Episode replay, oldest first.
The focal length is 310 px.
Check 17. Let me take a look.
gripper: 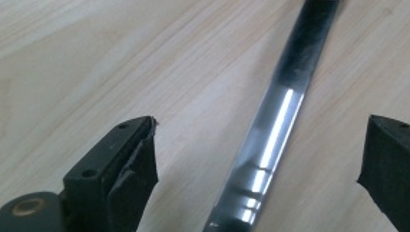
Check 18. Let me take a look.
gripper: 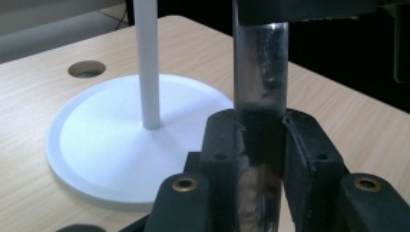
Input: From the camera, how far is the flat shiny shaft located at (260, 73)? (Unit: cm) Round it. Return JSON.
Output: {"result_cm": 9}
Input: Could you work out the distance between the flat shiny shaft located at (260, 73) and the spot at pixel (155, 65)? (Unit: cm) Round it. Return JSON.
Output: {"result_cm": 23}
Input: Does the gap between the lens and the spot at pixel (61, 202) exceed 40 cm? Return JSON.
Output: {"result": false}
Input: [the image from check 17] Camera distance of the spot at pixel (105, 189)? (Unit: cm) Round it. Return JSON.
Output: {"result_cm": 7}
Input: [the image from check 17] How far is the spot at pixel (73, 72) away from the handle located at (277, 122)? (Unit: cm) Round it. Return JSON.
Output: {"result_cm": 10}
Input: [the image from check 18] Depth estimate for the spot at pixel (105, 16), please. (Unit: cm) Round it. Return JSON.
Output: {"result_cm": 170}
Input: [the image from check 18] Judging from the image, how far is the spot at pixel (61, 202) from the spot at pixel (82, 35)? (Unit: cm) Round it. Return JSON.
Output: {"result_cm": 154}
